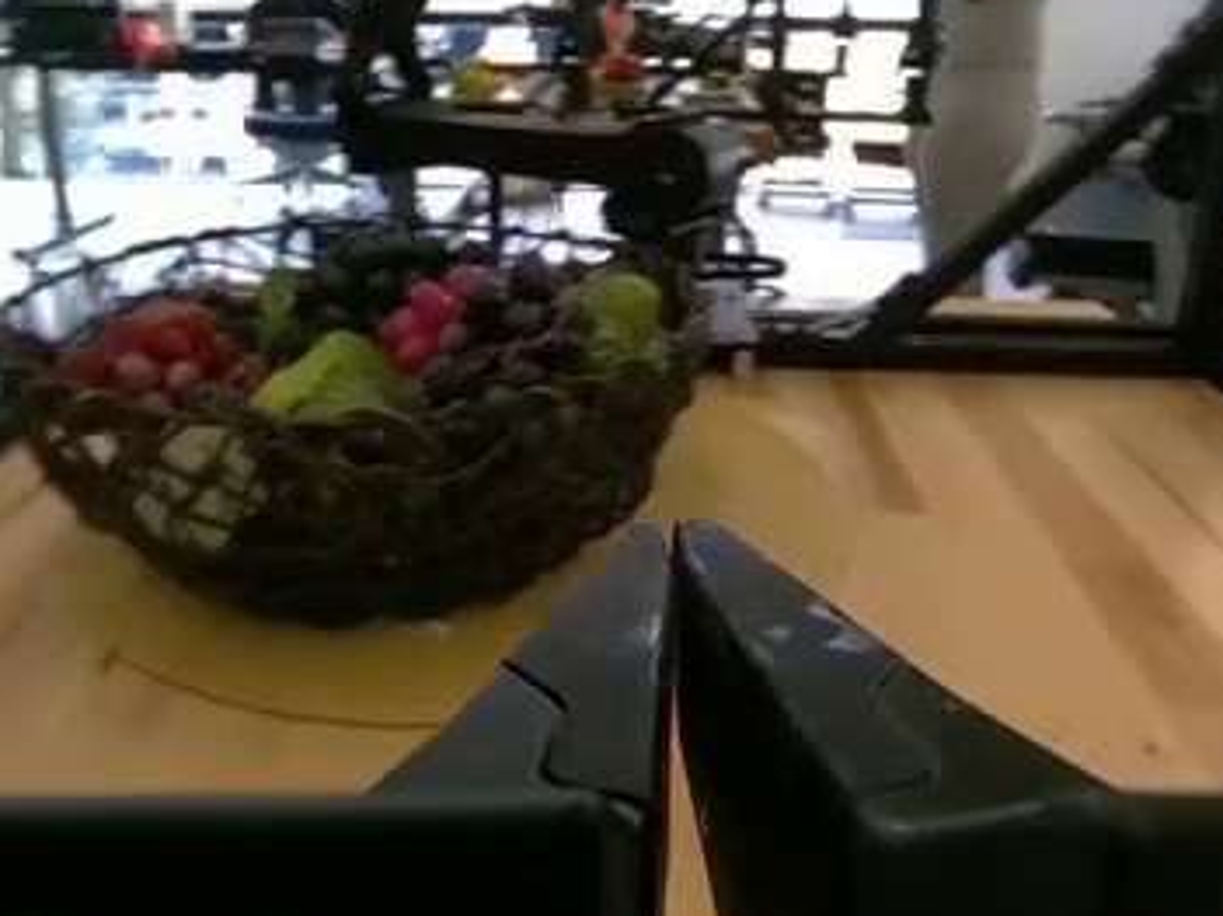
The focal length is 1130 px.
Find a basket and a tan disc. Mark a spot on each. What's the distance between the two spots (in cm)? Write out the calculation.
Basket: pixel (385, 517), depth: about 39.5 cm
Tan disc: pixel (391, 673), depth: about 41.9 cm
Offset in the image plane: about 6.1 cm
Depth offset = 41.9 - 39.5 = 2.4 cm
Straight-line distance = sqrt(offset in the image plane^2 + depth offset^2) = sqrt(6.1^2 + 2.4^2) = 6.6 cm
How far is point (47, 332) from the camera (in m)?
0.50
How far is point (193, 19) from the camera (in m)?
4.14
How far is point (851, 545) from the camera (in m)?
0.52
